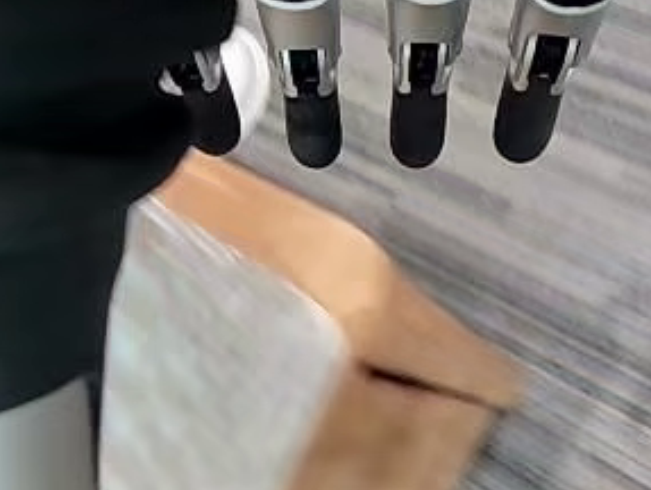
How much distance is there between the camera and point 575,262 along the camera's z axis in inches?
24.90

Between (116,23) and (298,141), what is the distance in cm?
13.9

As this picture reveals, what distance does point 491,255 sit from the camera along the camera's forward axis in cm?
66.5

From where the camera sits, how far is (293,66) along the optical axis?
169mm

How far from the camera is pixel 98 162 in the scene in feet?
0.186

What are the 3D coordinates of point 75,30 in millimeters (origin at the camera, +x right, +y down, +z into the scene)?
(-16, -14, 51)

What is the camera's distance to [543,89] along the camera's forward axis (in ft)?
0.535

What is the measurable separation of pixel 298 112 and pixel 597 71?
571 millimetres

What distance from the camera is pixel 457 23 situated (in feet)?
0.550

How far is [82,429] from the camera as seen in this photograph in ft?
0.227

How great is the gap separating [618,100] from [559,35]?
1.867ft

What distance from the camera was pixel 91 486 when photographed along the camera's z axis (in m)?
0.073

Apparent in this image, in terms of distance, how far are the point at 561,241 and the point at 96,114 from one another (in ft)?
2.068

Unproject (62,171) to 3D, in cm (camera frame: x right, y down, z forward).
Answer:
(-1.9, -0.5, 5.5)

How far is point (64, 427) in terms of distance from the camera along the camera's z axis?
66 millimetres

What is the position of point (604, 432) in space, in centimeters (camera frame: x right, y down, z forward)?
(23.8, 15.8, 58.1)
